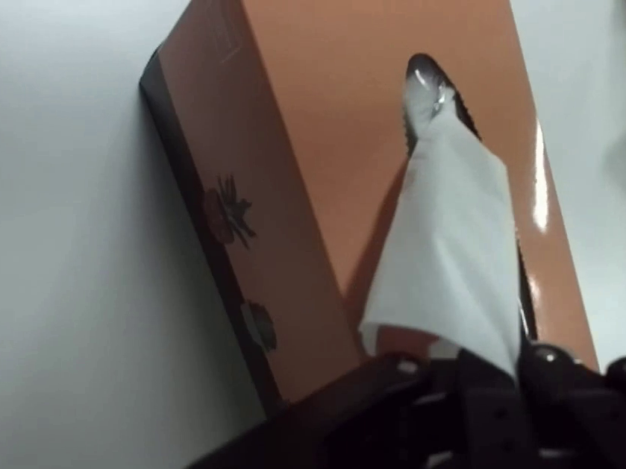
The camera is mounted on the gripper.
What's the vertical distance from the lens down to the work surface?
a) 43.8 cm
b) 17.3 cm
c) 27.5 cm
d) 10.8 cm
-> c
